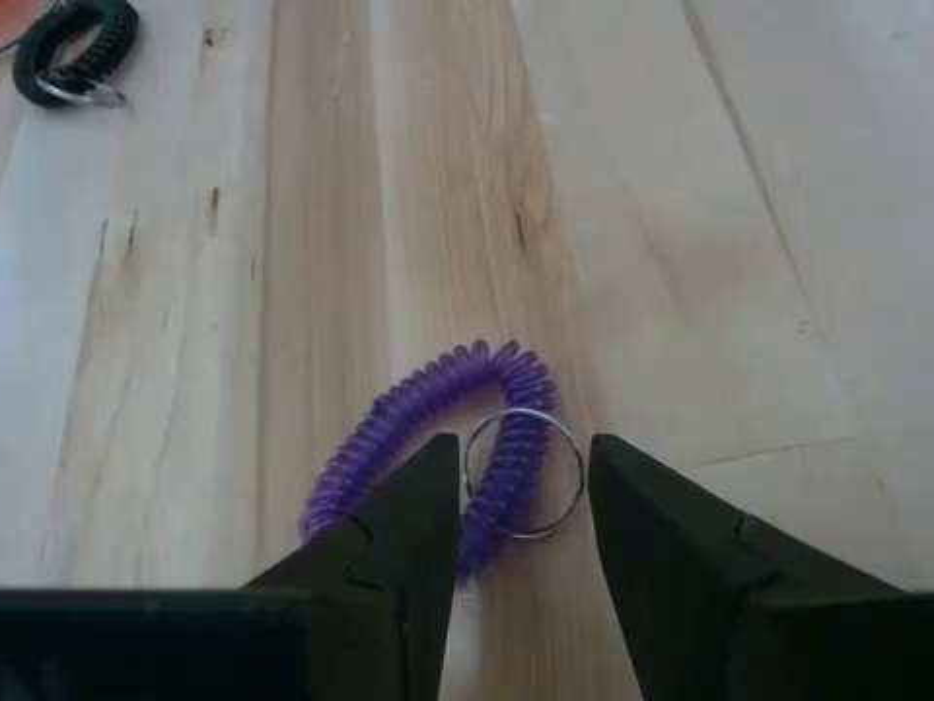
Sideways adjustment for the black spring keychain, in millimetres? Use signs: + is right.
-150
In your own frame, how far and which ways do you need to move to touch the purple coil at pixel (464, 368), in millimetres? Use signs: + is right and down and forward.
-12, -6, 31
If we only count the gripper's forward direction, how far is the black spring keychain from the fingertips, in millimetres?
139
